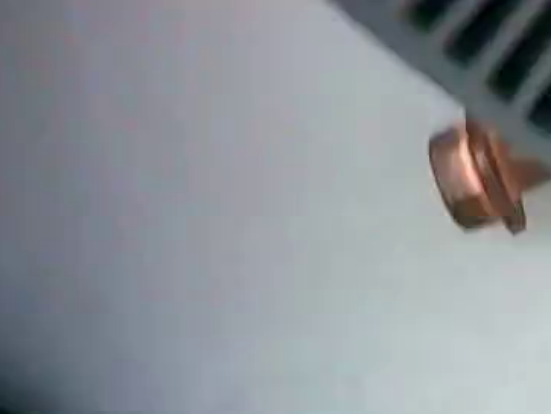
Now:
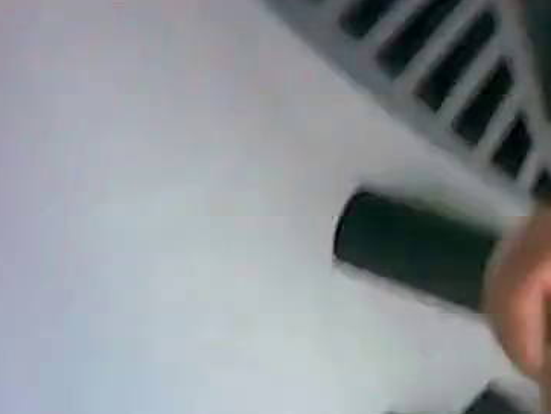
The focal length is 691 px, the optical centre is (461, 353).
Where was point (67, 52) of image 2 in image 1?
out of view
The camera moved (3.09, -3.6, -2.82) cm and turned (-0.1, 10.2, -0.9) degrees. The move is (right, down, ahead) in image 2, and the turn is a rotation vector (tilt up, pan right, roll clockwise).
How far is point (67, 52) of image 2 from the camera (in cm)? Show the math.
Same point in image 1: out of view, so can't triangulate
Depth: about 27.5 cm
